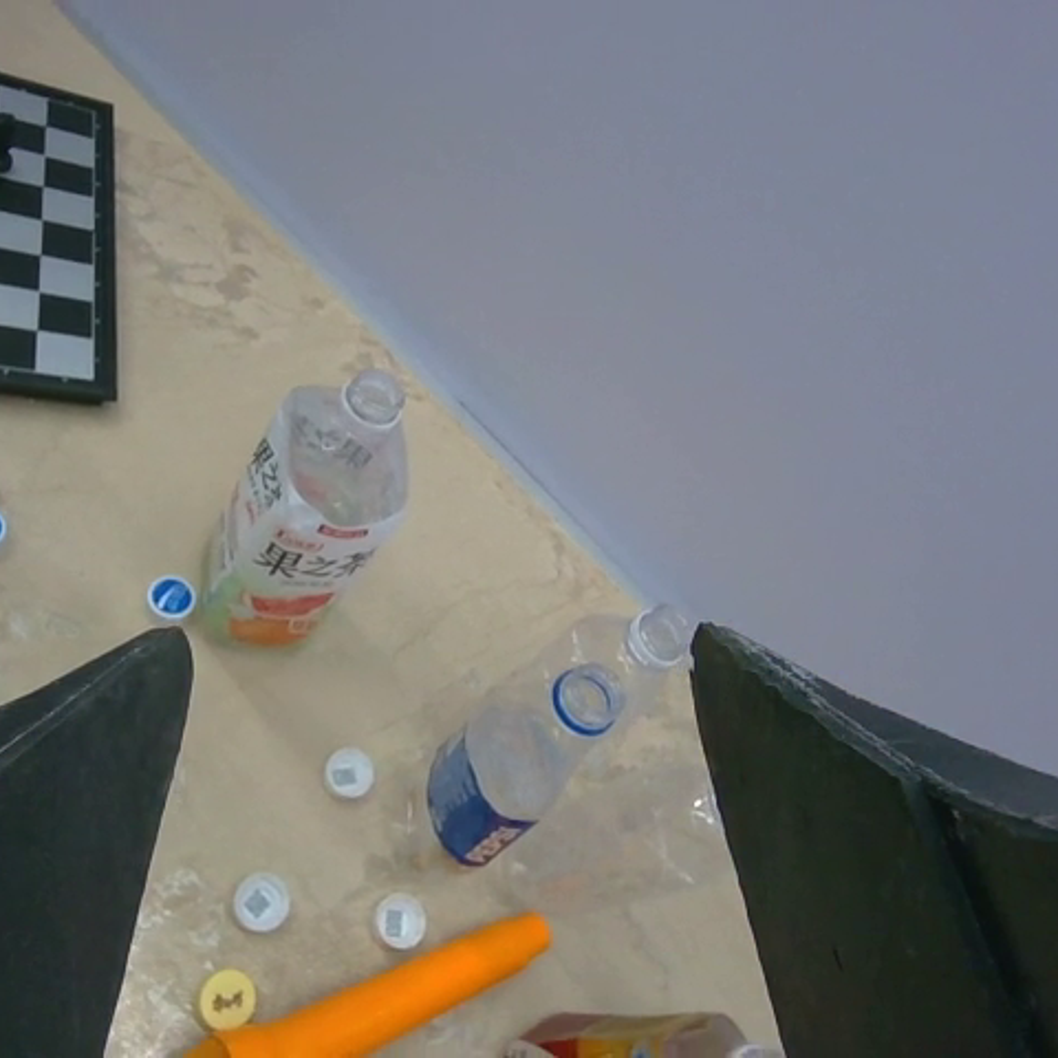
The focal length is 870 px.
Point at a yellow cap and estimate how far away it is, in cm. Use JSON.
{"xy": [225, 997], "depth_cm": 44.3}
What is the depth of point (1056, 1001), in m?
0.063
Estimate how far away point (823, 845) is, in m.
0.097
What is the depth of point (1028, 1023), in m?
0.067
